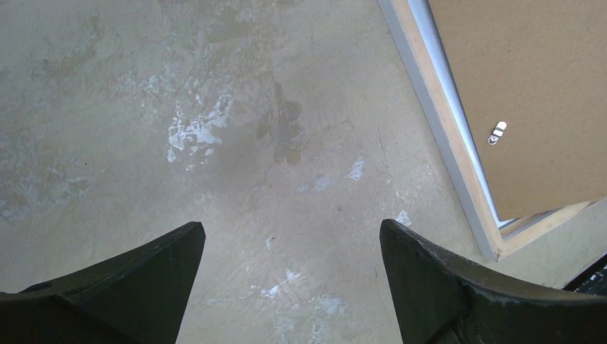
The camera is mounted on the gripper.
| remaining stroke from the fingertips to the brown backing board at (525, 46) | 17.0 centimetres |
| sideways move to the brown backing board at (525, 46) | 19.0 centimetres right |
